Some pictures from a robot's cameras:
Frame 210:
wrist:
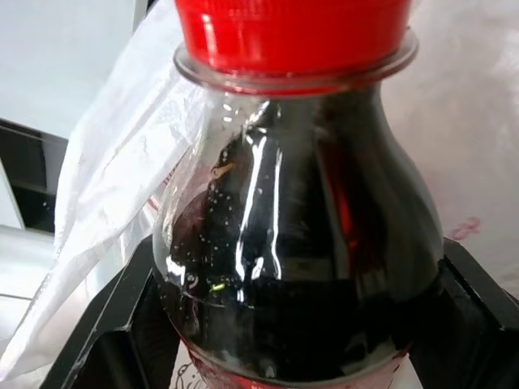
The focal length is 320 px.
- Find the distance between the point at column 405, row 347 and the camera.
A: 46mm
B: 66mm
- B
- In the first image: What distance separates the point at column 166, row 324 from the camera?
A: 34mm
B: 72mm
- B
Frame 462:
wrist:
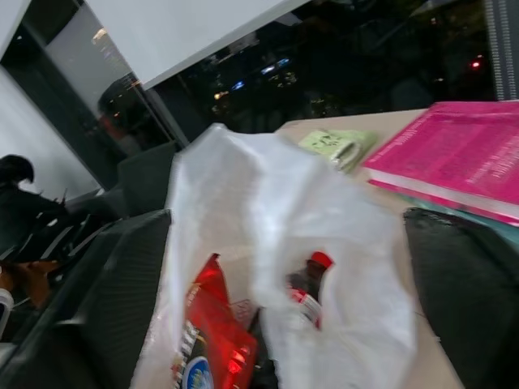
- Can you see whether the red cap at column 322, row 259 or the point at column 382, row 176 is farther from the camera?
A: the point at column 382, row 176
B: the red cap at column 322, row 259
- A
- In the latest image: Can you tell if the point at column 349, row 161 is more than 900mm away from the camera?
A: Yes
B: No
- B
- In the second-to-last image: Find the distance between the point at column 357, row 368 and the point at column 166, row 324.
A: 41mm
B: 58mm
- A
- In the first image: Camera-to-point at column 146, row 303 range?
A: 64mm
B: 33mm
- A
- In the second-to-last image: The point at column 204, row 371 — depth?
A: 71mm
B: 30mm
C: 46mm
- A
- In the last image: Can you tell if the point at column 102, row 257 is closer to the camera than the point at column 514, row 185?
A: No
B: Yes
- B
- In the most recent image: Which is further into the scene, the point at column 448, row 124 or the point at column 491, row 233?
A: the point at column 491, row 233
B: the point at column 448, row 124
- B
